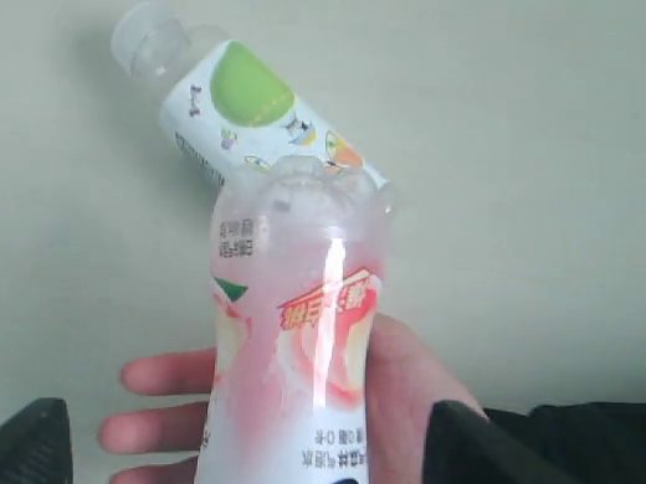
How far should I advance the hand so its fingertips are level with the bottle located at (227, 111) (centimetres)? Answer: 22.5
Estimate the left/right move needed to align the gripper with the bottle located at (227, 111). Answer in centimetres. Answer: left by 0.6
What's the image-vertical offset of the bottle located at (227, 111) from the gripper's line in the wrist camera (centimetres)? Answer: up by 4.1
